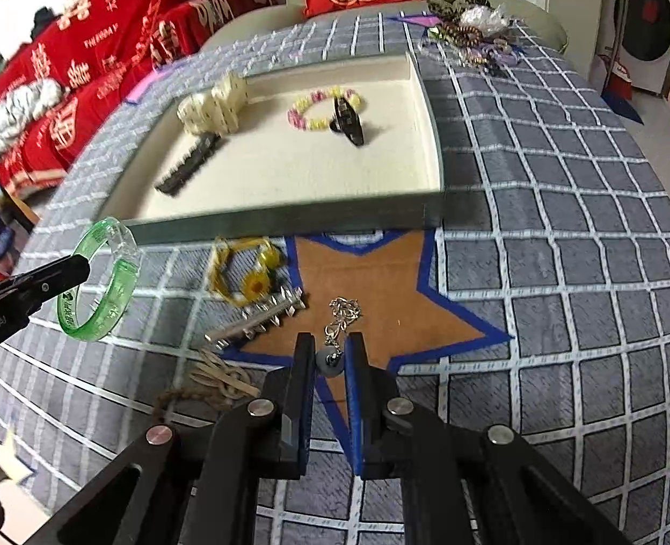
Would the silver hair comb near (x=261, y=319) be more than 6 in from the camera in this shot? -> yes
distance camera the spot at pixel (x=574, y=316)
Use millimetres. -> roughly 155 mm
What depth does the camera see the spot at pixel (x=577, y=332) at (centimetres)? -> roughly 15.0 cm
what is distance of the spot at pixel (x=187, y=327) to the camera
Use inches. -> roughly 8.0 in
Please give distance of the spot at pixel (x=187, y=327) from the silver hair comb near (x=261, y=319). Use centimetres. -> roughly 5.7 cm
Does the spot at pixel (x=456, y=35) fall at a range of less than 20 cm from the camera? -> no
